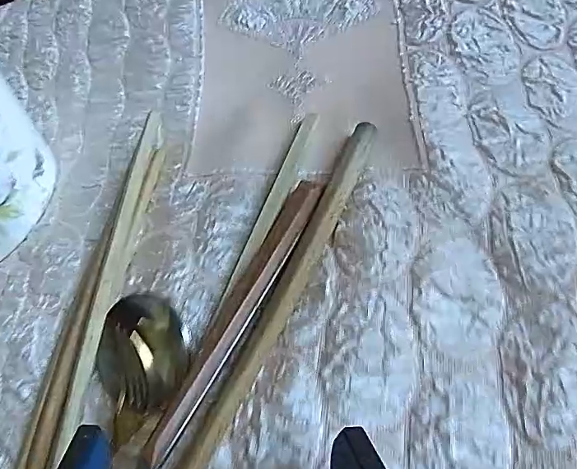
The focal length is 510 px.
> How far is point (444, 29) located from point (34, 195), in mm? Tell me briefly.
The Euclidean distance from point (444, 29) to point (34, 195) measures 210 millimetres.
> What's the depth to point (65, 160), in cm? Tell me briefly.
The distance between the lens and point (65, 160) is 25 centimetres.
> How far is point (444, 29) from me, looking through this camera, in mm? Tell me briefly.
From where the picture was taken, point (444, 29) is about 209 millimetres away.
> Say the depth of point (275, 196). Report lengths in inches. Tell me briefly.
Along the camera's viewing axis, point (275, 196) is 8 inches out.
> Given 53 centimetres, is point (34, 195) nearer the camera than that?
yep
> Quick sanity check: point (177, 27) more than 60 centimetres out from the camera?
nope
